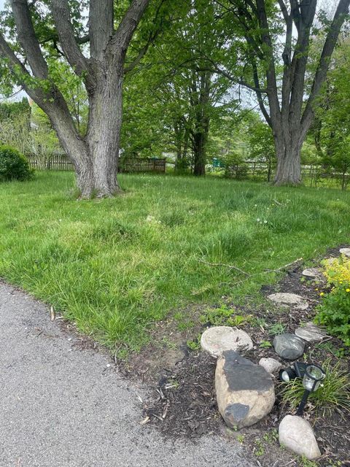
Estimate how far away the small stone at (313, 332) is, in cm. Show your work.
Opposite edges: (294, 332), (328, 336)
Physical span ~ 23.1 cm
Span in pixels = sqrt((328 - 294)**2 + (336 - 332)**2) = 34 px
Focal length ~ 300 px
Depth = focal length * physical span / span in pixels = 300 * 23.1 / 34 = 203.8 cm
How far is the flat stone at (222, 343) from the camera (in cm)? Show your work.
Opposite edges: (200, 345), (248, 334)
Physical span ~ 32.2 cm
Span in pixels = sqrt((248 - 200)**2 + (345 - 334)**2) = 49 px
Depth = focal length * physical span / span in pixels = 300 * 32.2 / 49 = 197.1 cm
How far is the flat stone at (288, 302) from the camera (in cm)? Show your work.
Opposite edges: (267, 296), (308, 305)
Physical span ~ 35.4 cm
Span in pixels = sqrt((308 - 267)**2 + (305 - 296)**2) = 42 px
Depth = focal length * physical span / span in pixels = 300 * 35.4 / 42 = 252.9 cm
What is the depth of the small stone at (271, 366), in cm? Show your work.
Opposite edges: (261, 358), (279, 371)
Physical span ~ 13.0 cm
Span in pixels = sqrt((279 - 261)**2 + (371 - 358)**2) = 22 px
Depth = focal length * physical span / span in pixels = 300 * 13.0 / 22 = 177.3 cm
